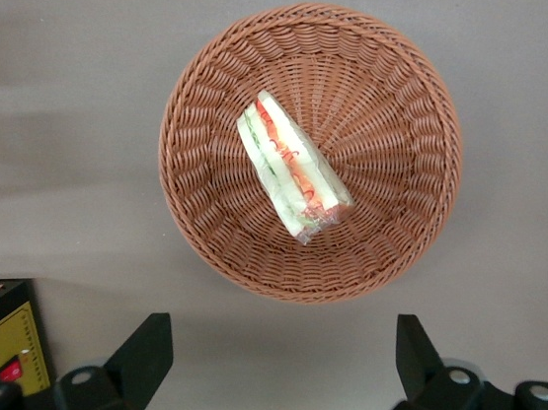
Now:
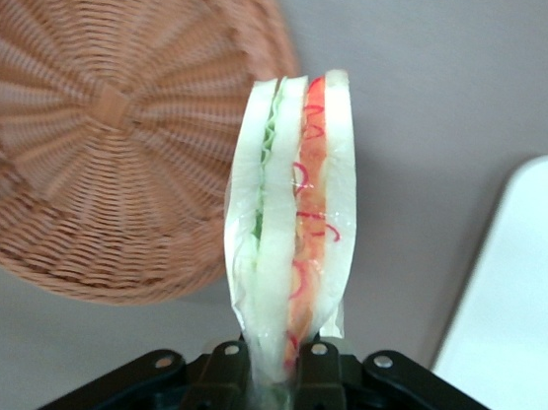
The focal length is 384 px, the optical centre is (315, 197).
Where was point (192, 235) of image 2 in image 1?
[383, 234]
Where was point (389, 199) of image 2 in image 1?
[516, 161]
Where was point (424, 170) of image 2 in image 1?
[535, 132]
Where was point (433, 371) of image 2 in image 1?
out of view
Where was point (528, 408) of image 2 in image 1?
out of view
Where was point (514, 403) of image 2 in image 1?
out of view
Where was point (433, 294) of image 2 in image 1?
out of view
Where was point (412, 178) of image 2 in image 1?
[528, 141]
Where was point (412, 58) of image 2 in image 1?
[506, 58]
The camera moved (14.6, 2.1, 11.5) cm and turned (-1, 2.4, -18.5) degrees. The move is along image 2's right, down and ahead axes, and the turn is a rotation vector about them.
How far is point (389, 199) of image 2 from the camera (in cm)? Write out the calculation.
Same point in image 1: (516, 161)
Lens distortion: small
Without the rotation = (516, 161) rotated by (1, -2.4, 18.5) degrees = (498, 217)
Disparity in x = 498 - 389 = 109 px
Pixels from centre = 498 - 315 = 183 px
Depth = (focal length × move right - pixels from centre × move ahead) / disparity = (384 × 14.6 - 183 × 11.5) / 109 = (5606.4 - 2104.5) / 109 = 3501.9 / 109 = 32.1 cm
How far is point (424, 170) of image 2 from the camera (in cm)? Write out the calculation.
Same point in image 1: (535, 132)
Lens distortion: small
Without the rotation = (535, 132) rotated by (1, -2.4, 18.5) degrees = (525, 196)
Disparity in x = 525 - 424 = 101 px
Pixels from centre = 525 - 315 = 210 px
Depth = (focal length × move right - pixels from centre × move ahead) / disparity = (384 × 14.6 - 210 × 11.5) / 101 = (5606.4 - 2415) / 101 = 3191.4 / 101 = 31.6 cm
